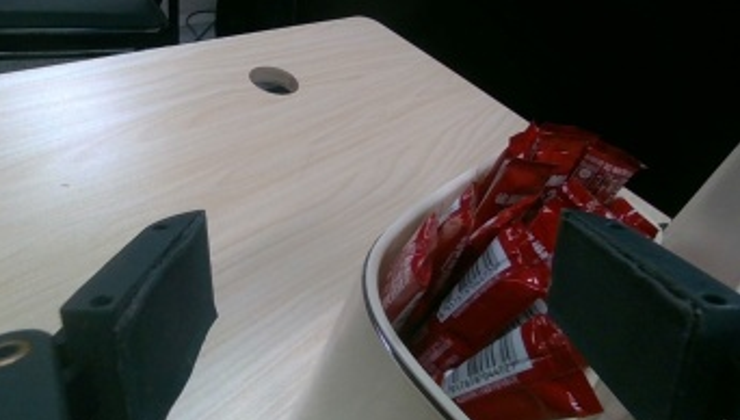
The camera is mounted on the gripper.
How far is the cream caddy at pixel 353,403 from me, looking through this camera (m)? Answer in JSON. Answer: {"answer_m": 0.15}
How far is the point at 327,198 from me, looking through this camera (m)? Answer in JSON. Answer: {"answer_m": 0.37}
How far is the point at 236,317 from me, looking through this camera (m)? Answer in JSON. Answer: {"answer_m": 0.27}
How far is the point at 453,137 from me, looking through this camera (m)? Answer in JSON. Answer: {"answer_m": 0.50}
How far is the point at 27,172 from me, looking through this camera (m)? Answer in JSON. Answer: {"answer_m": 0.28}
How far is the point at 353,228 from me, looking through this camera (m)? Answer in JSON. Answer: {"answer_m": 0.35}
